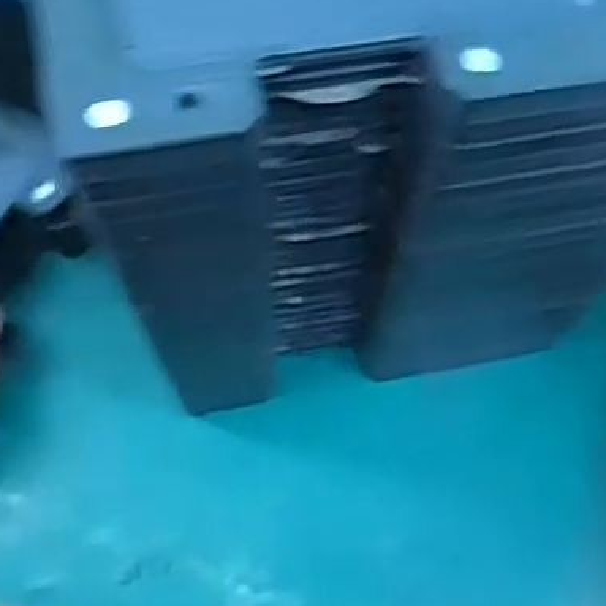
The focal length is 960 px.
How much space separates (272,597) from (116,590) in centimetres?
6.8

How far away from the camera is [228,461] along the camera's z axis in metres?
0.458

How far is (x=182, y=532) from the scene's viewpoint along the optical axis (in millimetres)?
452

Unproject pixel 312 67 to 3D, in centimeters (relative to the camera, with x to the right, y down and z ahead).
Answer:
(0.2, -5.5, 21.7)

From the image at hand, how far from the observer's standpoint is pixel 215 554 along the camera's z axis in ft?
1.477

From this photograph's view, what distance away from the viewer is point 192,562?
0.449m

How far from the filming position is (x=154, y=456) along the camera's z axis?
1.504 feet

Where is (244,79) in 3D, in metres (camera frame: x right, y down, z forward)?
(-0.013, -0.049, 0.206)

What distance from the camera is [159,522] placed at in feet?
1.484

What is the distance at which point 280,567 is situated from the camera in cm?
45.0

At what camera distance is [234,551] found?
1.481 ft

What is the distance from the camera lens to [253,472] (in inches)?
18.02

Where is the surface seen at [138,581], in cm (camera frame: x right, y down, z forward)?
(-7.0, 11.9, 44.4)
